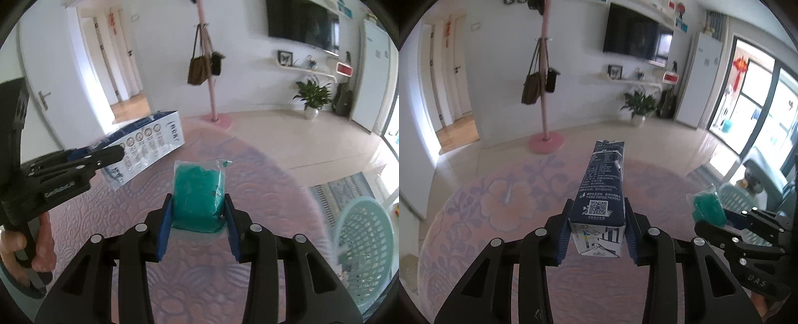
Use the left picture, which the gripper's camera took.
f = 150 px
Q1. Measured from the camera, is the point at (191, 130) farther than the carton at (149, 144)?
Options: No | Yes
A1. Yes

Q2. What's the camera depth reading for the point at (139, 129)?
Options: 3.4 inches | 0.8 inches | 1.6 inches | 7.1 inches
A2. 7.1 inches

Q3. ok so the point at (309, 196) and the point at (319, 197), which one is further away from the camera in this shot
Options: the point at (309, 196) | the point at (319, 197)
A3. the point at (319, 197)

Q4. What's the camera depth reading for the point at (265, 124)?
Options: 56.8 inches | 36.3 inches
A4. 56.8 inches

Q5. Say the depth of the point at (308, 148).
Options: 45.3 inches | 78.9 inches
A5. 45.3 inches

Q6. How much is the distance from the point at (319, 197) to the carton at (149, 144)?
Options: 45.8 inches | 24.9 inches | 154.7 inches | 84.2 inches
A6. 24.9 inches

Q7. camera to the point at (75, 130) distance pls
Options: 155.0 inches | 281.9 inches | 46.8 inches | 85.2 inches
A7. 46.8 inches

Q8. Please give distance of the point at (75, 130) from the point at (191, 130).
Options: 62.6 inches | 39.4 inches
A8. 62.6 inches

